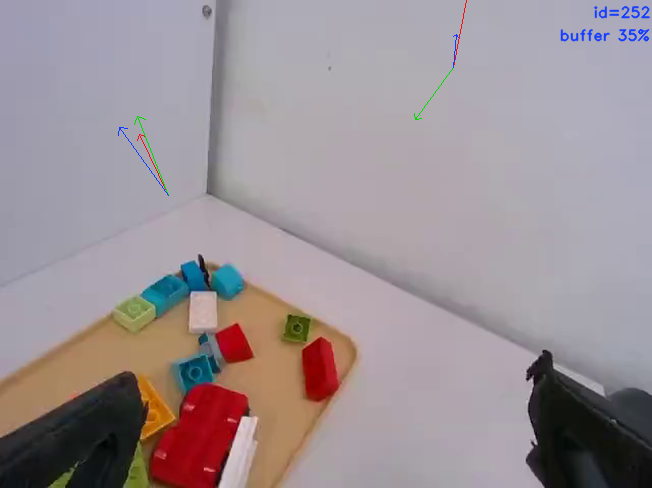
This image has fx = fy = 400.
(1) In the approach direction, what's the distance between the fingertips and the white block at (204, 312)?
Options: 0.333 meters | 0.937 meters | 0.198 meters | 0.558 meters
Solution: 0.333 meters
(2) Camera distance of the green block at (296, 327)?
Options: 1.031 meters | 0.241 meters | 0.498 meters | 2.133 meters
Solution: 0.498 meters
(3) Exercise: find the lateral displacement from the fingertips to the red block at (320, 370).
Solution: Left by 0.016 meters.
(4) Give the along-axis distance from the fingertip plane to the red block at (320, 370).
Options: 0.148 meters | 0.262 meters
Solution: 0.262 meters
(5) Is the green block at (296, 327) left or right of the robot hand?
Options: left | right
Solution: left
